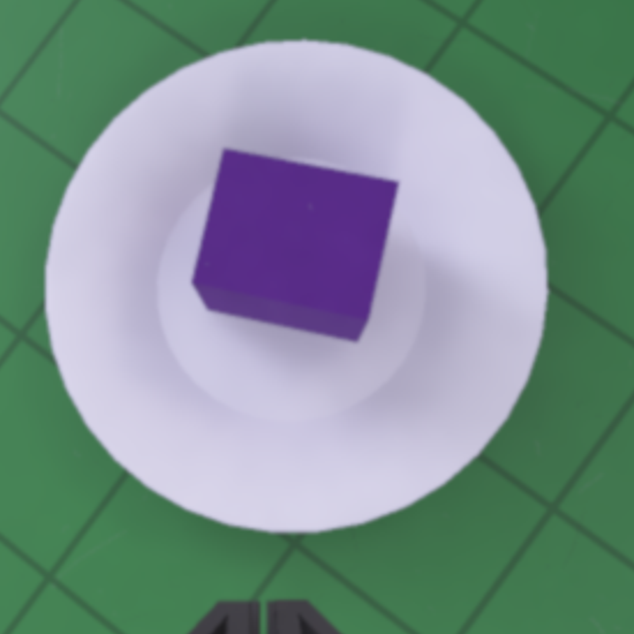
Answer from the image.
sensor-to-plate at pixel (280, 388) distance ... 253 mm.
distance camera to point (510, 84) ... 278 mm.
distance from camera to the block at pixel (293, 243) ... 220 mm.
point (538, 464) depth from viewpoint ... 255 mm.
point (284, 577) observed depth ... 246 mm.
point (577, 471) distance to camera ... 255 mm.
